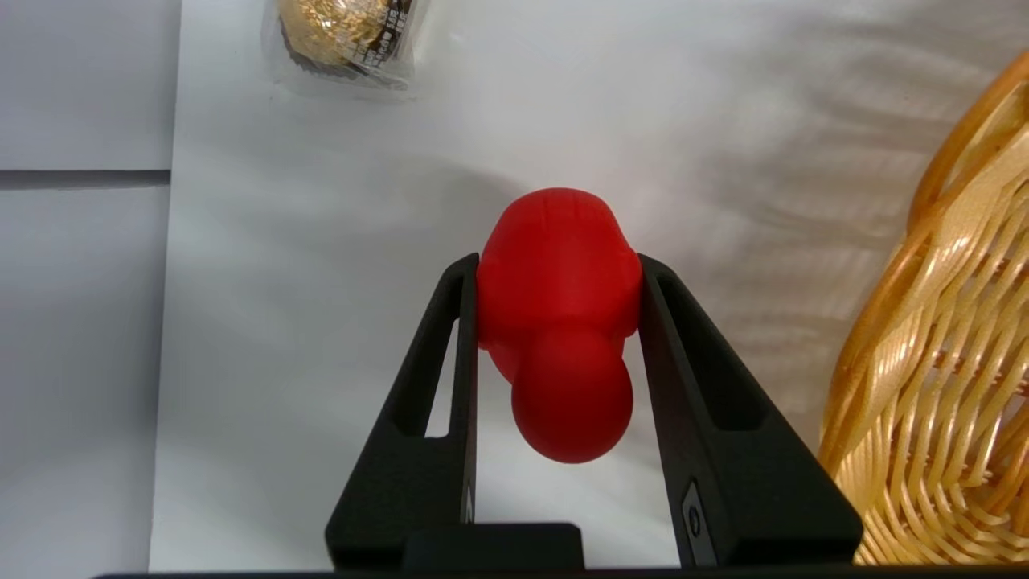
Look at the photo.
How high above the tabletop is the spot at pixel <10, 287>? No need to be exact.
About 2 inches
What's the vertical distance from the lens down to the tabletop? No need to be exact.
About 6 inches
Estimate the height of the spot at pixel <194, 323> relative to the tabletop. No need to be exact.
About 0 inches
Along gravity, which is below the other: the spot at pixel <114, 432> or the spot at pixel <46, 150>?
The spot at pixel <114, 432>
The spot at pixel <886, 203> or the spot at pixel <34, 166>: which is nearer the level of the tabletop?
The spot at pixel <886, 203>
